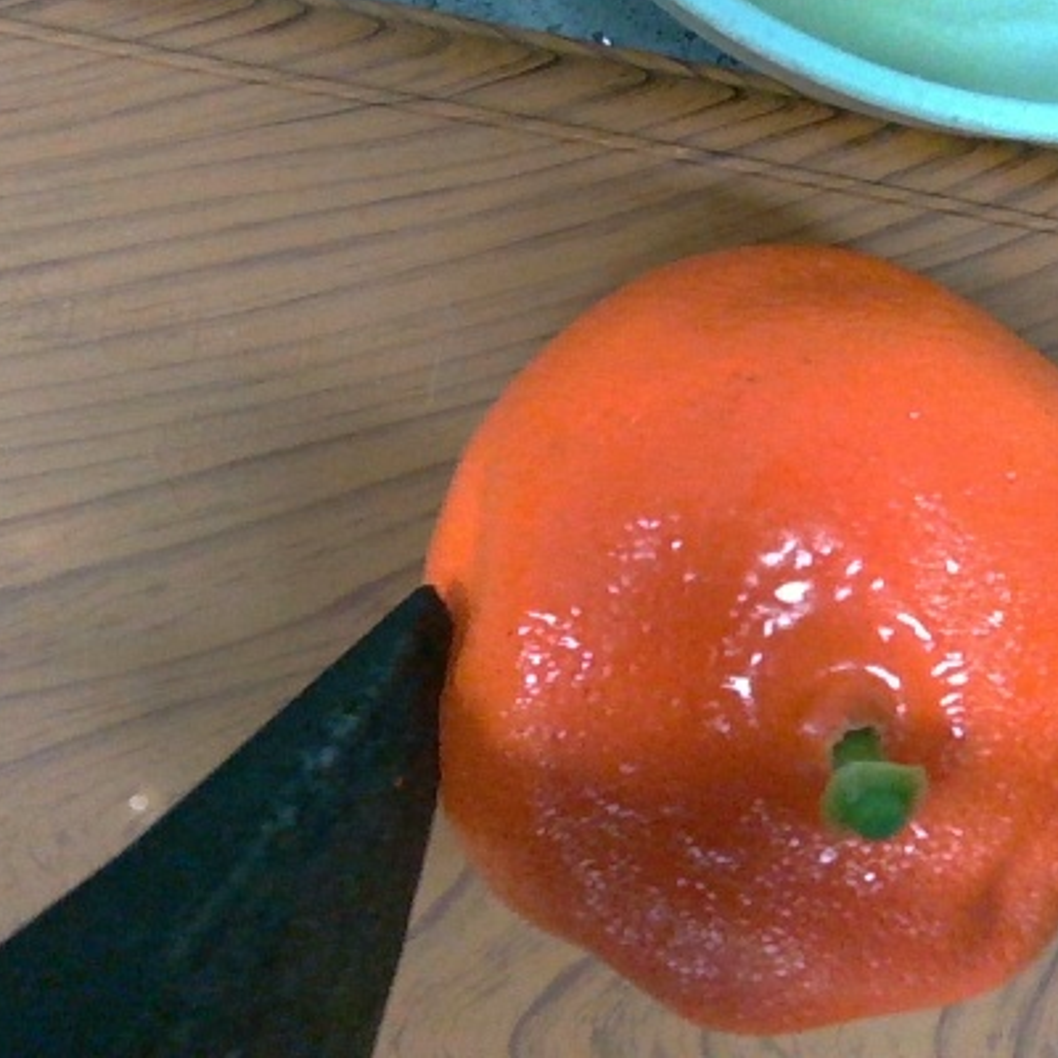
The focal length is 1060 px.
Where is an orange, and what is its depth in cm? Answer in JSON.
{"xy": [797, 567], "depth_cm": 8.0}
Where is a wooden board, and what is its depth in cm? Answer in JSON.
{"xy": [204, 249], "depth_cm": 13.0}
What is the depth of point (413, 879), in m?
0.089
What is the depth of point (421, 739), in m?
0.087
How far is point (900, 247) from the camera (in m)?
0.136
